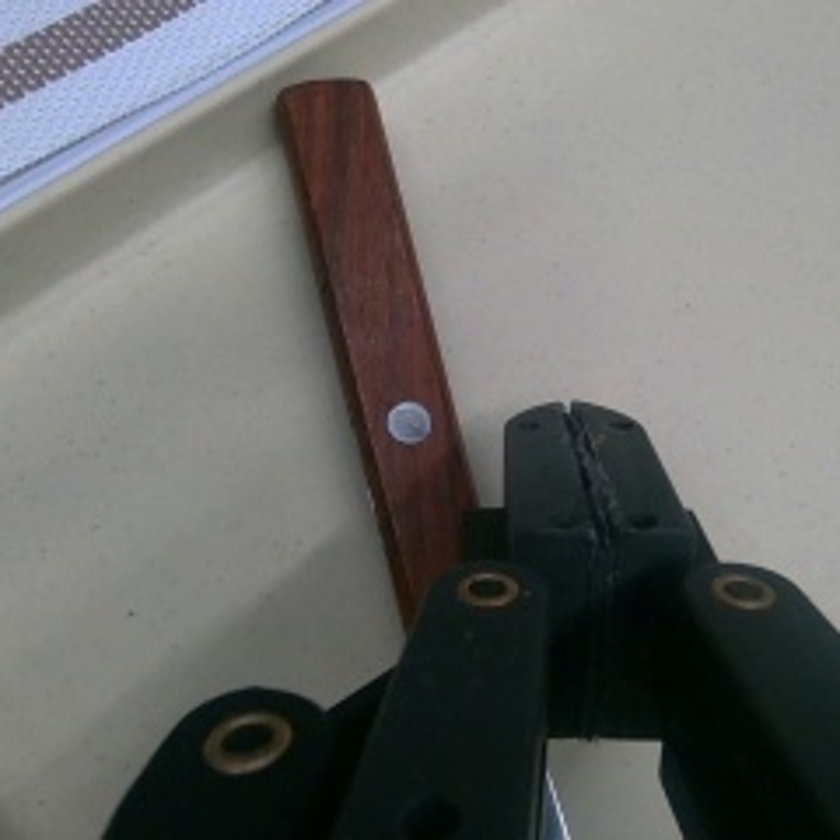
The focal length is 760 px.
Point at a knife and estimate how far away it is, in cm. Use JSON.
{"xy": [379, 330], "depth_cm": 9.8}
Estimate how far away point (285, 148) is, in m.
0.13
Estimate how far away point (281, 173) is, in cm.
12.9
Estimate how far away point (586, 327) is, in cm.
12.8
